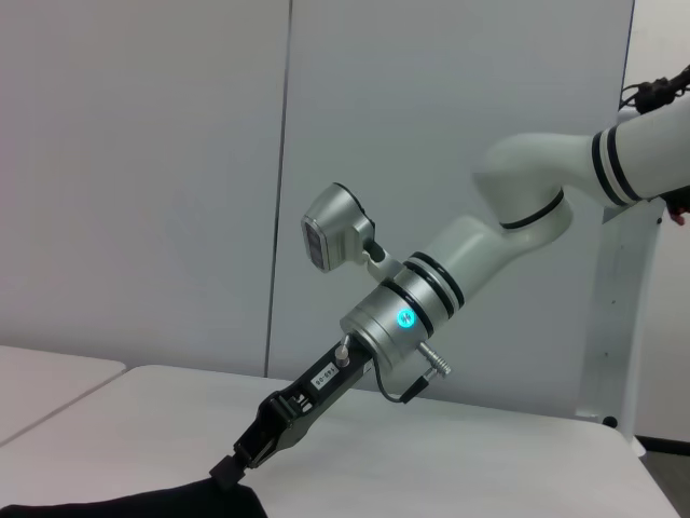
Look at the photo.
Need depth of pixel x=30, y=79 from the camera.
=> 80.5 centimetres
Would you say pixel x=46, y=395 is behind pixel x=511, y=190, depth-wise, from the camera's view?
=> yes
Is pixel x=637, y=236 less than 300 centimetres away from where the picture was taken?
=> yes
Tell me how far it is between pixel x=511, y=190 and pixel x=268, y=254.
=> 37.6 centimetres
